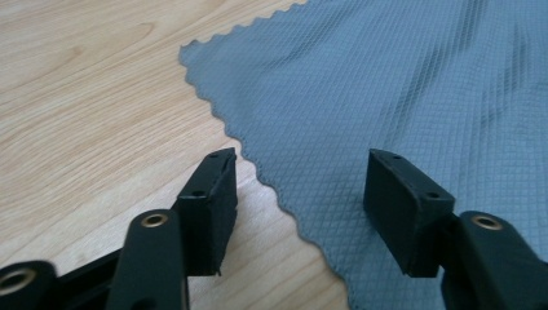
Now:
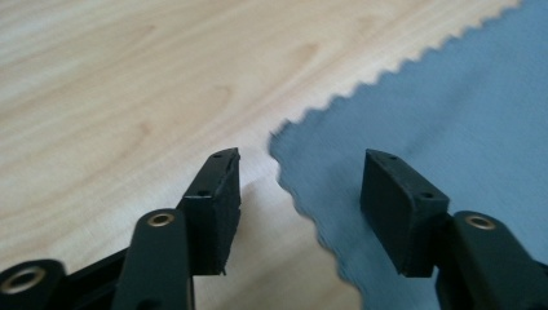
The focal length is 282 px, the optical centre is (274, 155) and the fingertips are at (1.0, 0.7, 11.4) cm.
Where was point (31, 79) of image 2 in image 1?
out of view
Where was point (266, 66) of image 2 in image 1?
[185, 10]
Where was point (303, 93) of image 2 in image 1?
[214, 27]
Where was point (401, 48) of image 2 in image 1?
out of view
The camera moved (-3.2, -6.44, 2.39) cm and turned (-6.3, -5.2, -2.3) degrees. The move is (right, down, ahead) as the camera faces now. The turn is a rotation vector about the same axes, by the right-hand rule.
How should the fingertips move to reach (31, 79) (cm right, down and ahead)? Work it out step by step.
Same point in image 1: out of view, so can't triangulate
Estimated depth ≈ 14.6 cm
Right of the camera = (x - centre x) × depth / focal length = (31 - 274) × 14.6 / 282 = -12.6 cm
Down from the camera = (y - centre y) × depth / focal length = (79 - 155) × 14.6 / 282 = -3.9 cm
From the fingertips = (right, down, depth) - fingertips = (-12.6, -3.9, 14.6) - (1.0, 0.7, 11.4) = (-13.6, -4.6, 3.2) cm
Would the fingertips close on that exact spot? no
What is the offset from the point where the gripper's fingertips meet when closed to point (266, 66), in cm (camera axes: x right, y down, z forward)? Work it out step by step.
Same point in image 1: (185, 10)
Lens distortion: small
Corrected for the turn = (185, 10) rotated by (6.3, 5.2, 2.3) degrees = (214, -31)
Parallax in y = -31 - 66 = -97 px
Pixels from centre = -31 - 155 = -186 px
Depth = (focal length × move down - pixels from centre × move ahead) / parallax = (282 × (-6.44) - (-186) × 2.39) / (-97) = (-1816.08 - (-444.54)) / (-97) = -1371.54 / (-97) = 14.1 cm
Right of the camera = (x - centre x) × depth / focal length = (266 - 274) × 14.1 / 282 = -0.4 cm
Down from the camera = (y - centre y) × depth / focal length = (66 - 155) × 14.1 / 282 = -4.4 cm
From the fingertips = (right, down, depth) - fingertips = (-0.4, -4.4, 14.1) - (1.0, 0.7, 11.4) = (-1.4, -5.1, 2.7) cm
Would the fingertips close on that exact spot? no
